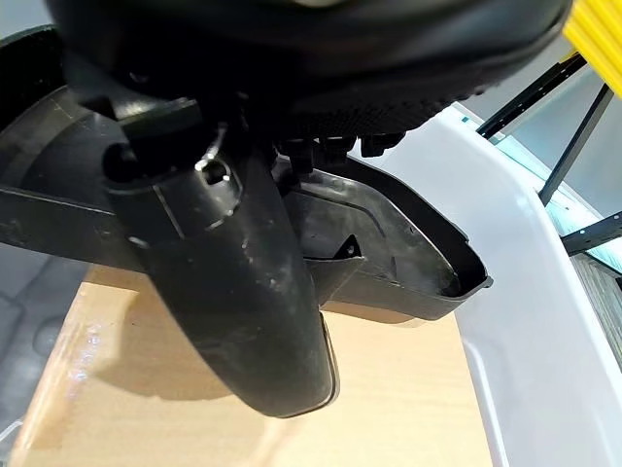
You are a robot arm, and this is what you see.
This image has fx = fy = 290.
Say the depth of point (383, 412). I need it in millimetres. 197
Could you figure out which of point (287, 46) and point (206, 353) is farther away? point (206, 353)
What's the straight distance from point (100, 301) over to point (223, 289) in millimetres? 125
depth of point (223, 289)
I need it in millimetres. 62
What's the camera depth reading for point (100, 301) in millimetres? 148
